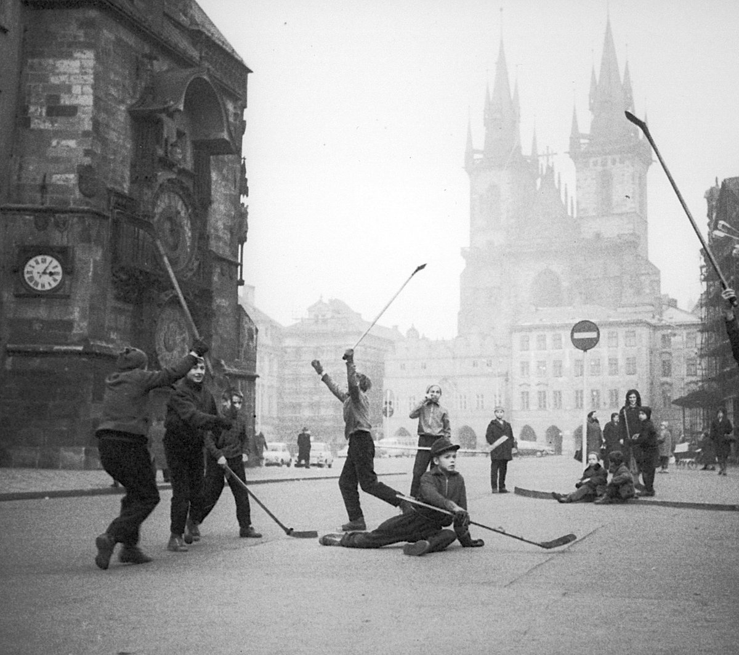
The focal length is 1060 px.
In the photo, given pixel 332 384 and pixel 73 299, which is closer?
pixel 332 384

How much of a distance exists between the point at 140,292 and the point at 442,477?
14.7 metres

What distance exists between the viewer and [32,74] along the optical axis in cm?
2223

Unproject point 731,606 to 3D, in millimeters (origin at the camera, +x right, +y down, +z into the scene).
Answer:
(2254, 1738, 6613)

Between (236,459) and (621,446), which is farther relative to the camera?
(621,446)

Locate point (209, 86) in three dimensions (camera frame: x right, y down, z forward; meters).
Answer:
(-3.86, -5.80, 25.56)

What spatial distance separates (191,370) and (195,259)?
56.4 ft

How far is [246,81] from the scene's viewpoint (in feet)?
98.4

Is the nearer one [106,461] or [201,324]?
[106,461]

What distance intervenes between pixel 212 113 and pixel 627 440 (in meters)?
13.7

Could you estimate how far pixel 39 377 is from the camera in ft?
69.8

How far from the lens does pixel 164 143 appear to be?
24.2 meters

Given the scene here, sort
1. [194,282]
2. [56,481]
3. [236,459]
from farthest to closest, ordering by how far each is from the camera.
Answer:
[194,282] → [56,481] → [236,459]

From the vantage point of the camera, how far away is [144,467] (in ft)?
28.3

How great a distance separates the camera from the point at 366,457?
10812mm

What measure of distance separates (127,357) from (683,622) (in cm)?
495

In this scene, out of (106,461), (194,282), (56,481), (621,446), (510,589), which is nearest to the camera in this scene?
(510,589)

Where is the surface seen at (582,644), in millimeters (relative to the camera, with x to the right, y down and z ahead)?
(1092, 1624, 5445)

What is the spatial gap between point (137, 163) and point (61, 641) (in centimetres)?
1907

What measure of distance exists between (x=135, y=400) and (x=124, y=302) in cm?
1455

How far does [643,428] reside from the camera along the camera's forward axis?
700 inches

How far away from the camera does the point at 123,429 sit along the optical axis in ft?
27.9

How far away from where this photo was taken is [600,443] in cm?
2502
